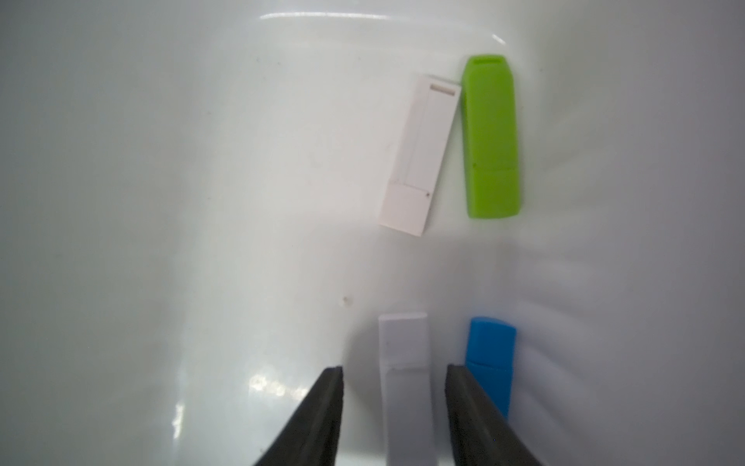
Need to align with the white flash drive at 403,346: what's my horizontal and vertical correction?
right: 0.7 centimeters and up: 0.5 centimeters
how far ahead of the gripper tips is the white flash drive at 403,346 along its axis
1.1 centimeters
